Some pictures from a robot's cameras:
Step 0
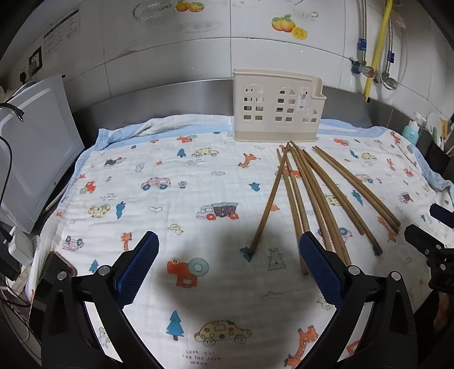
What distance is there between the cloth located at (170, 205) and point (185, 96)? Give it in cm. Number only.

27.7

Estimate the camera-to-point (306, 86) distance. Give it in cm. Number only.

26.7

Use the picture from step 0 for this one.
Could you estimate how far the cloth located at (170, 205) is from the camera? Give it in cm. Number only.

23.3

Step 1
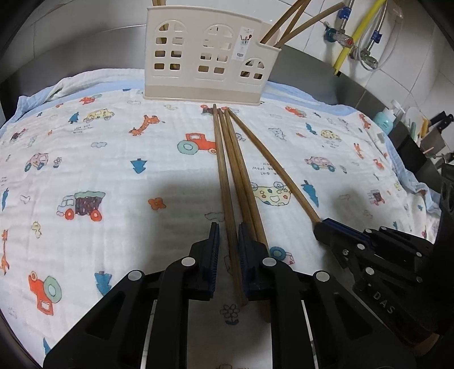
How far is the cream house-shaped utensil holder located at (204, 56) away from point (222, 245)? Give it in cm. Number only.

22.3

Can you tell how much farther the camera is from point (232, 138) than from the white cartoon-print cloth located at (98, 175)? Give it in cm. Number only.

6.3

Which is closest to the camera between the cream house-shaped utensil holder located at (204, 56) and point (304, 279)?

point (304, 279)

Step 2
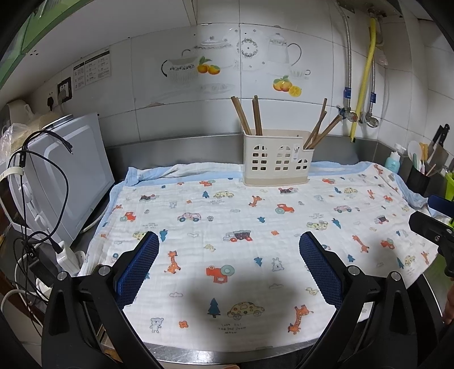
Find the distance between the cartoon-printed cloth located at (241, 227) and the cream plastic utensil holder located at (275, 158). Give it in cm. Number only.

19.9

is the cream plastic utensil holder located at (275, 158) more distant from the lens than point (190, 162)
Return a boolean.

False

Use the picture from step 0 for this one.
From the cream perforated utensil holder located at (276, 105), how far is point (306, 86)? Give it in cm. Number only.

7.0

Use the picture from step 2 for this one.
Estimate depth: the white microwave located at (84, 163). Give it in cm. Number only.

33.0

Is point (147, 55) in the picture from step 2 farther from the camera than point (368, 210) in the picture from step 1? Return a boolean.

True

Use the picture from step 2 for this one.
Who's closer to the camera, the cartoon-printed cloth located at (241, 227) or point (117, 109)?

cartoon-printed cloth located at (241, 227)

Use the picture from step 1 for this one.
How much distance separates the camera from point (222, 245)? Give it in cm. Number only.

12.4

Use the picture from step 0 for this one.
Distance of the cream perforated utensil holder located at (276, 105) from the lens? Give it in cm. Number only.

29.7

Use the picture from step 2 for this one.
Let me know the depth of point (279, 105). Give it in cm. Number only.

49.9

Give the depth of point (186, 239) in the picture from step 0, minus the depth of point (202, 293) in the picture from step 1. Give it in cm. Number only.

13.0

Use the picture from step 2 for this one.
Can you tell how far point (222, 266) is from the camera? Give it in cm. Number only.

26.9

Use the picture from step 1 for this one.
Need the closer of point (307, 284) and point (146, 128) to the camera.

point (307, 284)

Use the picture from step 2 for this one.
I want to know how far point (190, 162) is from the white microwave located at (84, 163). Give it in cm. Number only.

32.3

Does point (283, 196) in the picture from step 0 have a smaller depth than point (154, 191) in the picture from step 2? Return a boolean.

True

